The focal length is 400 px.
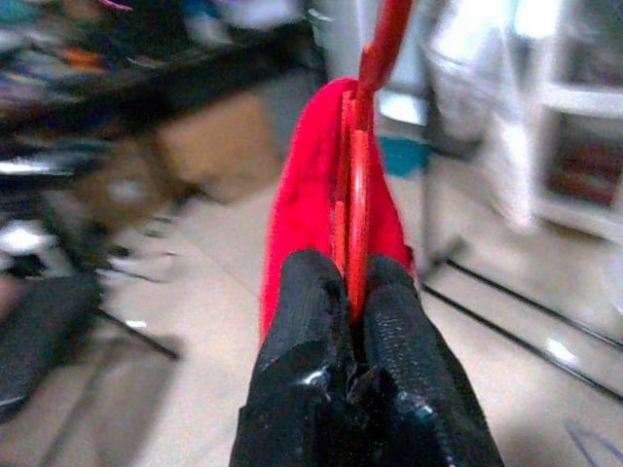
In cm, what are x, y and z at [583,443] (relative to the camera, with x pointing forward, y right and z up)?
(79.9, 54.9, -43.3)

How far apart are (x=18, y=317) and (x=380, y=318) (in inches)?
39.57

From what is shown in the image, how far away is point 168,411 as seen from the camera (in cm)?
107.7

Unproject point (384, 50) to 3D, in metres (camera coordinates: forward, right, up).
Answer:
(0.076, 0.014, 0.035)

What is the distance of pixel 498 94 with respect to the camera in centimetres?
70.0

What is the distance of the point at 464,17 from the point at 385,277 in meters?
0.770

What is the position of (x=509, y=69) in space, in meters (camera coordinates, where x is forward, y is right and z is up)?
(0.664, 0.334, 0.268)

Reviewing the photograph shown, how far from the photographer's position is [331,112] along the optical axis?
0.440 feet

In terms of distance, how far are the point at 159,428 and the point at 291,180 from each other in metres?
1.122

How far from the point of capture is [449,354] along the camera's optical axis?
0.065 m

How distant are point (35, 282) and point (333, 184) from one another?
99.4cm

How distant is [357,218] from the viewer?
0.078 meters

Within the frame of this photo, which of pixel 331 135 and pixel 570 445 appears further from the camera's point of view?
pixel 570 445

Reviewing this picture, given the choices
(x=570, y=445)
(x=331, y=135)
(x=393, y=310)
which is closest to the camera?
(x=393, y=310)

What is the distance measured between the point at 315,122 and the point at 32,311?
3.089 feet

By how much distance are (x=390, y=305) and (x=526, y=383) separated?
1018 millimetres

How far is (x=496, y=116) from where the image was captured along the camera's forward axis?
2.417ft

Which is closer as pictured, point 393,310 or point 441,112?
point 393,310

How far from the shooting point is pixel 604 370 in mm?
891

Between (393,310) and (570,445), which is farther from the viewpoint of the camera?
(570,445)

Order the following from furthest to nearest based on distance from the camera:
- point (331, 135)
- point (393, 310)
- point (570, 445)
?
point (570, 445) → point (331, 135) → point (393, 310)

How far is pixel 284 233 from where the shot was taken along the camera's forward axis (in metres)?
0.140

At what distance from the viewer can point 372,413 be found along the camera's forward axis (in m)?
0.062
